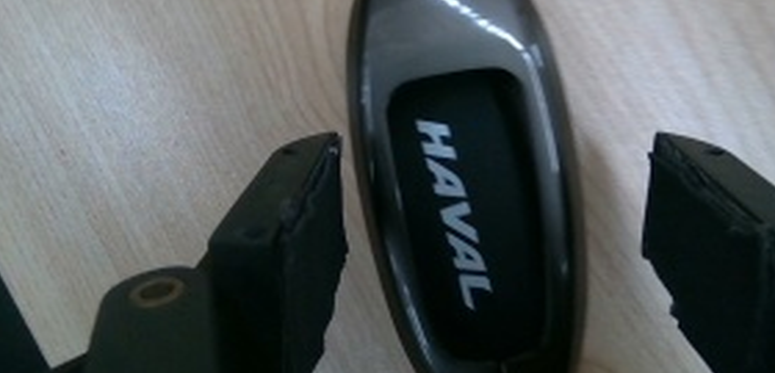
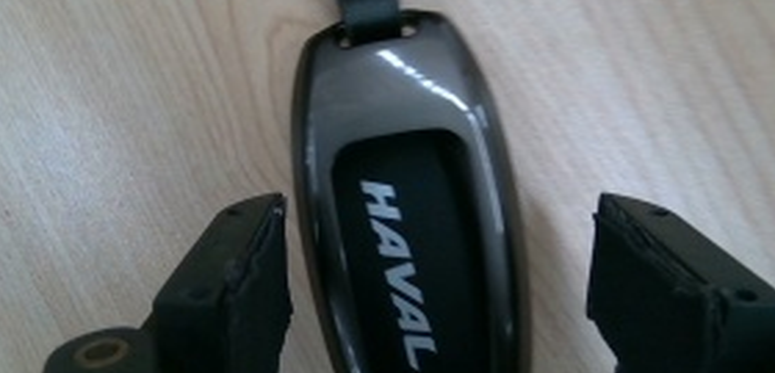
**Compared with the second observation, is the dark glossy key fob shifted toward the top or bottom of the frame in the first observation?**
top

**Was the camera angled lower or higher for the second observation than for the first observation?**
higher

